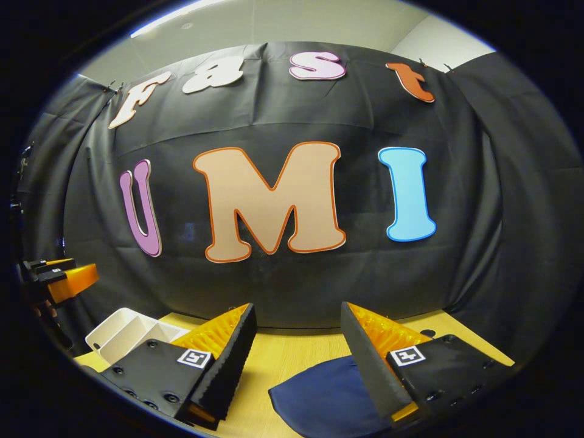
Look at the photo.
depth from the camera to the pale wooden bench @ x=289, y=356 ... 42 cm.
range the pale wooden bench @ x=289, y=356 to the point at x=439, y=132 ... 89 cm.
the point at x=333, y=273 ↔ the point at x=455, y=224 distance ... 42 cm.
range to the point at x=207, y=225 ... 45 cm.
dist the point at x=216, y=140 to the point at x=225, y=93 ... 20 cm.
